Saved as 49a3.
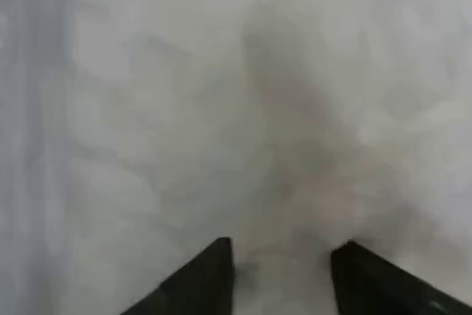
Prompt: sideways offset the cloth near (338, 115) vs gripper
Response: 2.0 centimetres to the right

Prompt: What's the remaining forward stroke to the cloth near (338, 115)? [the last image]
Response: 3.0 centimetres

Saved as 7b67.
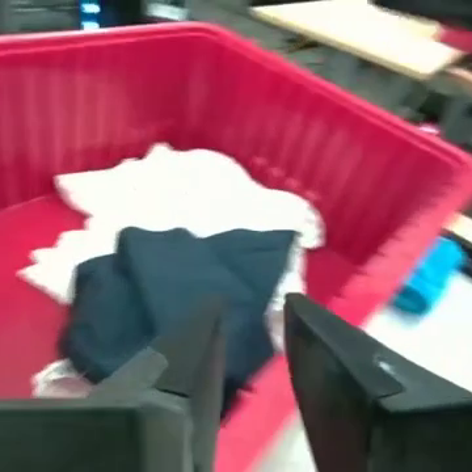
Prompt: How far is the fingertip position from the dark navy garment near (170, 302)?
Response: 28.2 centimetres

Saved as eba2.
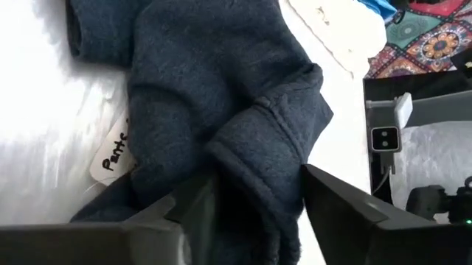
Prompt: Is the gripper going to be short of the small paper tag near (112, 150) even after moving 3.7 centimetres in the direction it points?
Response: No

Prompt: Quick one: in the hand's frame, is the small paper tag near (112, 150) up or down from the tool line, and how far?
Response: 0.4 centimetres up

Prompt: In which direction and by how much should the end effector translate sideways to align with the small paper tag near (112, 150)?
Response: 7.8 centimetres to the left

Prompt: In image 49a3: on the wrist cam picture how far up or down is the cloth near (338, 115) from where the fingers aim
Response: 3.5 centimetres up

